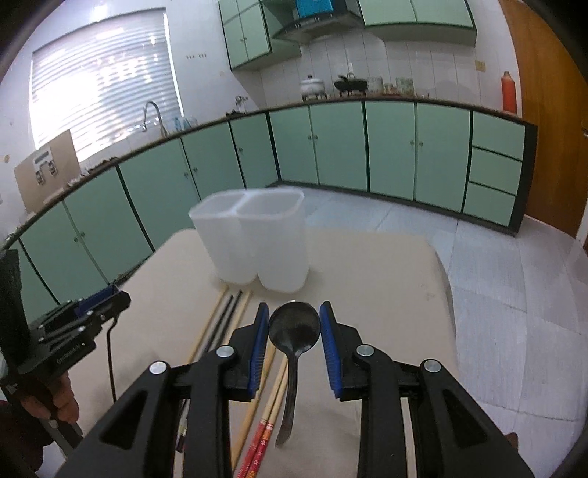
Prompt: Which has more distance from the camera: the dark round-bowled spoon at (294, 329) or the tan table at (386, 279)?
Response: the tan table

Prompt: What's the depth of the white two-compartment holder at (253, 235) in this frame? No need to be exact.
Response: 10 inches

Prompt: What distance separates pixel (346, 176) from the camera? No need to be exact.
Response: 66 inches

